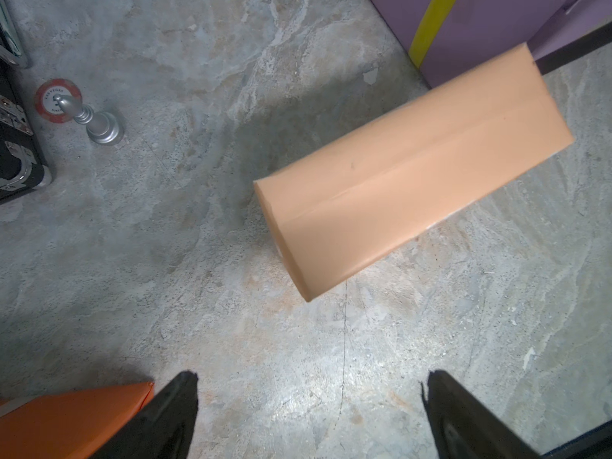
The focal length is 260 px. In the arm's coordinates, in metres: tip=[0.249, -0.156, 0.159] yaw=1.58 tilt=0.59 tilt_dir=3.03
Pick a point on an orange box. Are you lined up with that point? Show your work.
Orange box: at (60, 426)
Spot straight below the gripper: (299, 311)
Offset right in the image ≈ -0.159 m
Offset up in the image ≈ -0.058 m
Image right, in the arm's axes = (cos(yaw), sin(yaw)) = (cos(1.58), sin(1.58)) = (-0.009, 1.000)
Image up, in the arm's axes = (-sin(yaw), cos(yaw)) = (-1.000, -0.009)
Move = offset right * image right + offset up * image up = -0.159 * (-0.009, 1.000) + (-0.058) * (-1.000, -0.009) = (0.059, -0.158) m
Target = tip + move = (0.249, -0.156) + (0.059, -0.158) = (0.308, -0.314) m
Distance to move = sqrt(0.059^2 + (-0.158)^2) = 0.169 m
Lined up (within 0.02 m)? 0.169 >= 0.02, so no
